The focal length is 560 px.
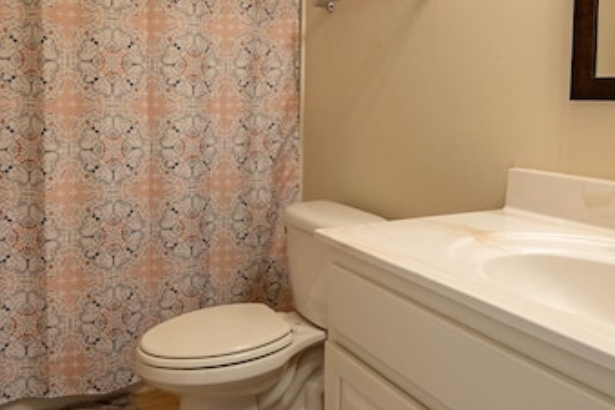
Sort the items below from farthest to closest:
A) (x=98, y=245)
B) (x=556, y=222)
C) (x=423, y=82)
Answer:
(x=98, y=245)
(x=423, y=82)
(x=556, y=222)

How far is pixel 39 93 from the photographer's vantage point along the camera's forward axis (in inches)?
66.9

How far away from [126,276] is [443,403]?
1.34 metres

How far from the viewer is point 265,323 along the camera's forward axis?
164 cm

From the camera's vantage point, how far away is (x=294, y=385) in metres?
1.78

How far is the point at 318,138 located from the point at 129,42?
2.39 feet

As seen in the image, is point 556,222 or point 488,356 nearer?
point 488,356

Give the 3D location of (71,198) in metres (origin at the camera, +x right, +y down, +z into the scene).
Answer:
(-0.75, -0.03, 1.79)

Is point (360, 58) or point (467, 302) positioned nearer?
point (467, 302)

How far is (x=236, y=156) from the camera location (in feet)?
6.67

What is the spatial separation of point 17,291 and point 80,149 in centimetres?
48

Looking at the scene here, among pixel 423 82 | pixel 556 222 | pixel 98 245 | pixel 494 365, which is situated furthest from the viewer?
pixel 98 245

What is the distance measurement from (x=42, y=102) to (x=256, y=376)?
1.02m

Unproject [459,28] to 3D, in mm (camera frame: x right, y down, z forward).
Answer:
(382, -445, 1365)

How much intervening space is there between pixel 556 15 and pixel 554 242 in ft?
1.58

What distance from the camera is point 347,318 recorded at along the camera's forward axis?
106 cm

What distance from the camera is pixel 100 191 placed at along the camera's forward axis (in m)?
1.83

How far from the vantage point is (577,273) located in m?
0.98

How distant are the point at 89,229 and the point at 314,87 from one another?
910mm

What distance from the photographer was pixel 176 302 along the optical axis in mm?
2031

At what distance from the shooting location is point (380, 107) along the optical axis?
169 cm

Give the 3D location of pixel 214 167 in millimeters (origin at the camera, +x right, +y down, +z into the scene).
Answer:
(-329, -139, 2000)

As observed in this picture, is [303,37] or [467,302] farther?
[303,37]
